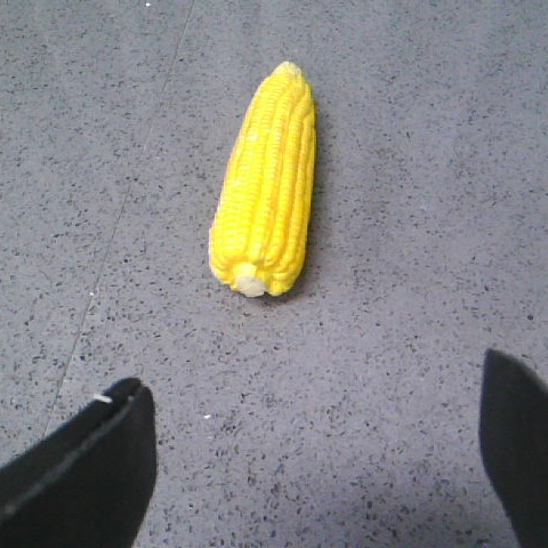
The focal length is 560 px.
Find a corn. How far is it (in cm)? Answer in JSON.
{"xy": [262, 217], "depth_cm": 28.2}
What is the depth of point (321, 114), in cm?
39.6
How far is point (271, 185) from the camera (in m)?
0.29
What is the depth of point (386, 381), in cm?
28.1
